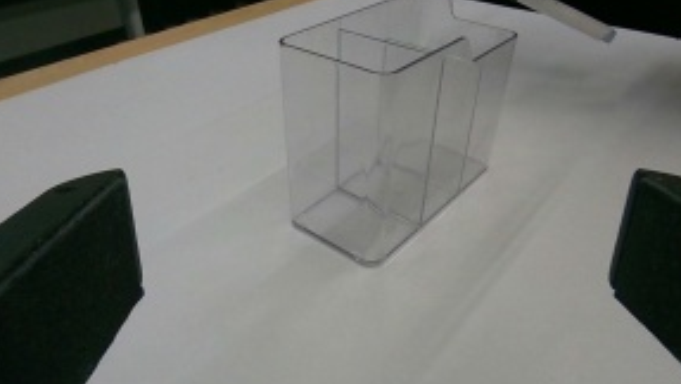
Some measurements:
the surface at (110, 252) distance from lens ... 3.2 in
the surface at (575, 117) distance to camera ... 15.5 in
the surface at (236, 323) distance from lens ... 8.9 in
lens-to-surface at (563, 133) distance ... 14.7 in
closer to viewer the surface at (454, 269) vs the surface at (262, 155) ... the surface at (454, 269)
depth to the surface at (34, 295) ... 2.5 in
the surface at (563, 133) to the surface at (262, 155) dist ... 8.5 in
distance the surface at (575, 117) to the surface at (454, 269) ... 8.2 in
